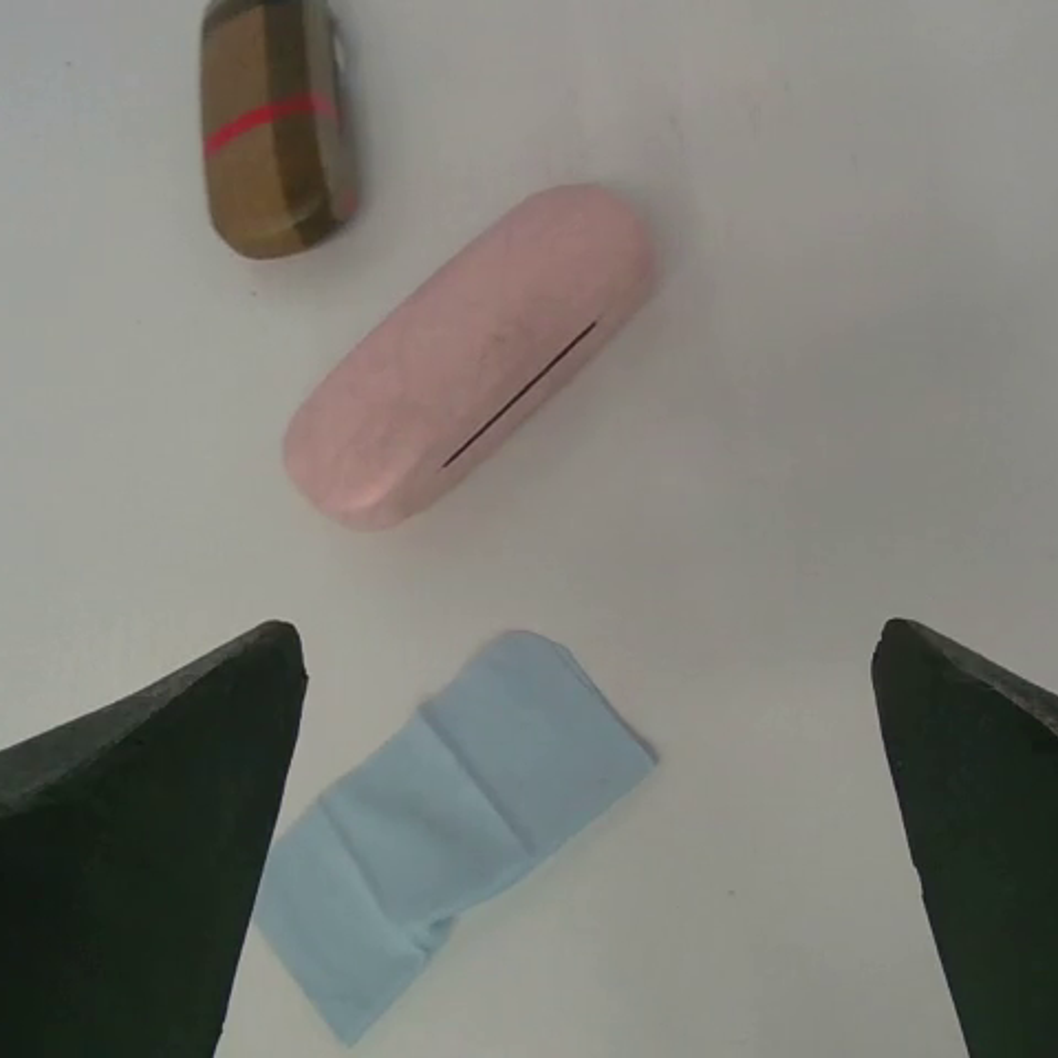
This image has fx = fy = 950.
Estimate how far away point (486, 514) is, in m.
0.347
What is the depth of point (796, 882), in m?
0.285
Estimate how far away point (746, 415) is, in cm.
34.0
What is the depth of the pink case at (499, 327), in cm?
34.1
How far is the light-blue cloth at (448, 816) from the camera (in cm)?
30.7
